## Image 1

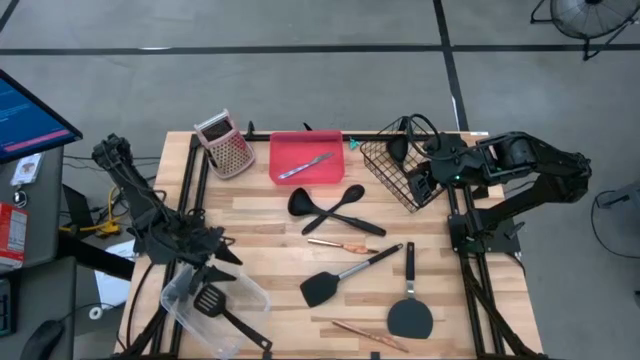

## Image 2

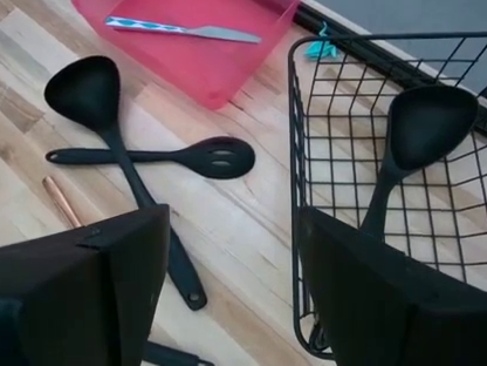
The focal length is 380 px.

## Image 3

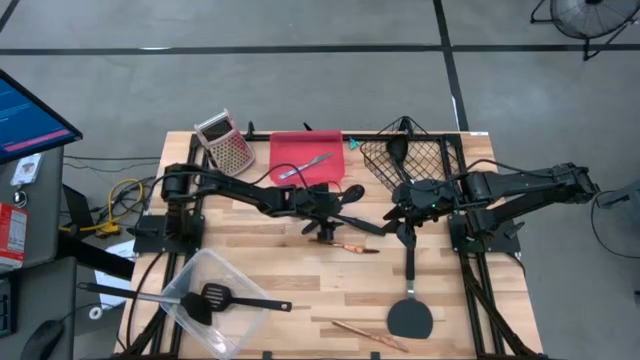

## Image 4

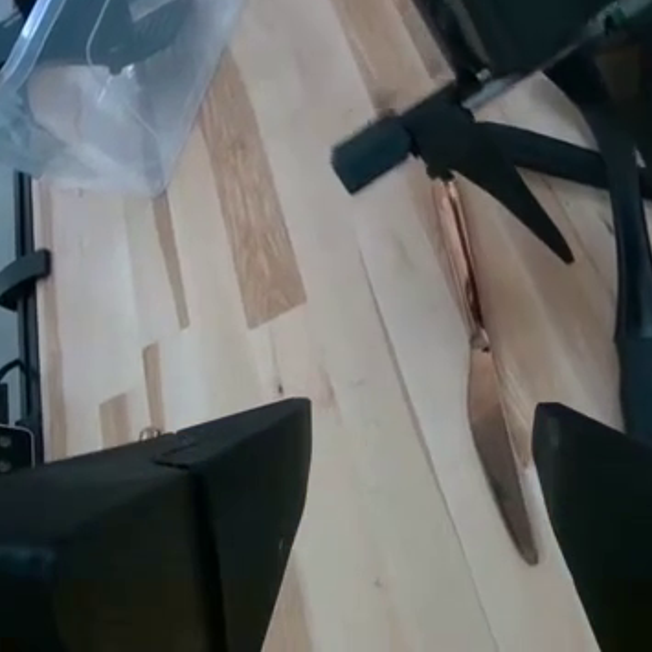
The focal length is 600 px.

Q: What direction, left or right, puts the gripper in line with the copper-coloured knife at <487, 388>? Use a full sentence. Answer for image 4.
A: For alignment with the copper-coloured knife at <487, 388>, the direction of travel is right.
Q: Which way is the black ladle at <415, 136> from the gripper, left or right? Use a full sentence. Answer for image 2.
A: With respect to the fingers, the black ladle at <415, 136> is located on the right.
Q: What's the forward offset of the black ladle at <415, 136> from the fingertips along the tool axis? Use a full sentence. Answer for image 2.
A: Only counting the approach direction, the black ladle at <415, 136> is forward of the fingertip plane by 29.6 centimeters.
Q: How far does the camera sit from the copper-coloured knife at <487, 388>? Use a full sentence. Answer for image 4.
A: The distance from the camera to the copper-coloured knife at <487, 388> comes out to 31.9 centimeters.
